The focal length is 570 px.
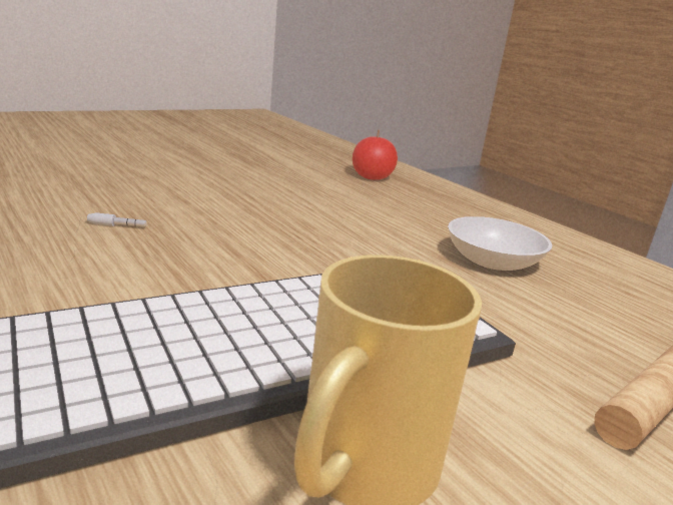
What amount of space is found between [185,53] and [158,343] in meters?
0.842

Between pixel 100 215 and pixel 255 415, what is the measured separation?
0.303 m

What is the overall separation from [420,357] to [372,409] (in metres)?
0.032

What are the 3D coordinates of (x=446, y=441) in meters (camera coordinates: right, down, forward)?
(0.049, 0.085, 0.257)

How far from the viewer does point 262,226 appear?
1.827 feet

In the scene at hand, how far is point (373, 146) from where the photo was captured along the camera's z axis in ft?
2.382

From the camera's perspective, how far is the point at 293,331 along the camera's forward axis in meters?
0.353

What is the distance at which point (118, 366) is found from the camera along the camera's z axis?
0.985ft

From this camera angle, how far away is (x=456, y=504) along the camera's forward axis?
263 mm

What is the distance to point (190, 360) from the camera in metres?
0.313

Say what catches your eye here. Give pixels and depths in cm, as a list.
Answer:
- mug (391, 383): 22.6 cm
- keyboard (89, 385): 28.3 cm
- plug (113, 220): 51.3 cm

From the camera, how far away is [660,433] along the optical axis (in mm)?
329

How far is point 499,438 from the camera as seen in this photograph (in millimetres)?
309

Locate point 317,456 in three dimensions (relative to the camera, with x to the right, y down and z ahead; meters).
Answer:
(-0.007, 0.075, 0.207)
